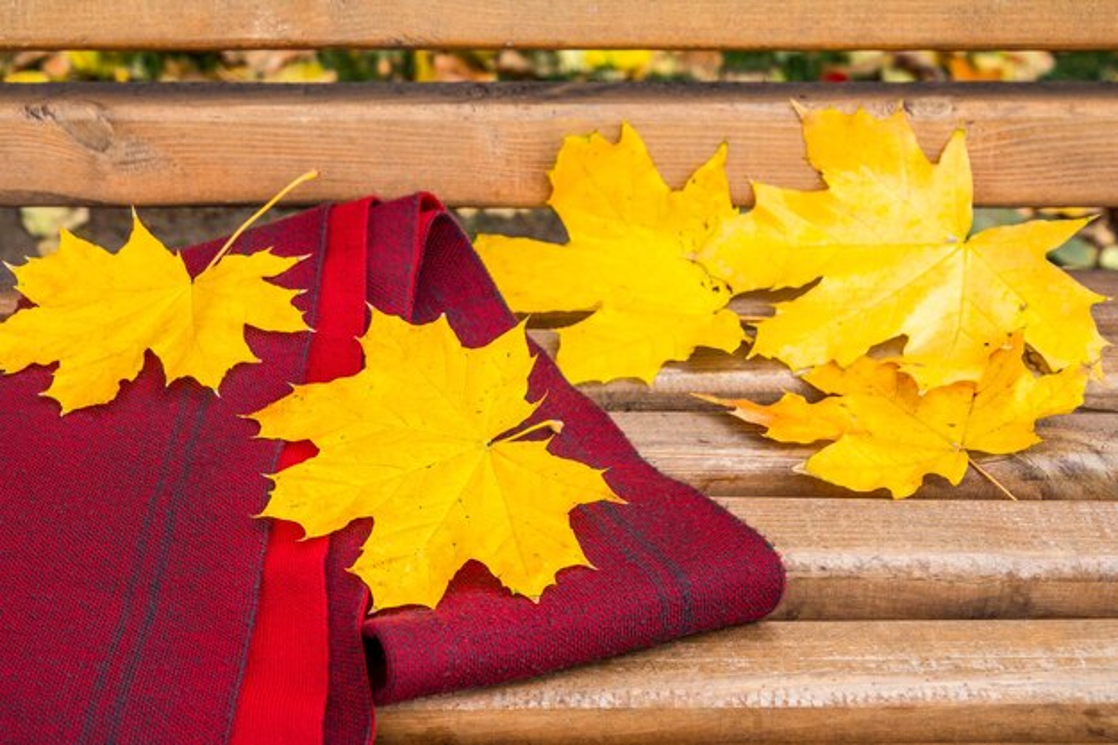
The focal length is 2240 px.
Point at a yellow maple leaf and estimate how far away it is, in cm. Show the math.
Position in the image: (901, 259)
Opposite edges: (725, 220), (1104, 342)
Apparent size = √((1104 - 725)² + (342 - 220)²) = 398 px
Physical size ≈ 19.4 cm
Depth = focal length · physical size / apparent size = 2240 · 19.4 / 398 = 109.2 cm
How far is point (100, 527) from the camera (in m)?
0.907
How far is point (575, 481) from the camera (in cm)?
90.4
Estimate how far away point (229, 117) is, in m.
1.174
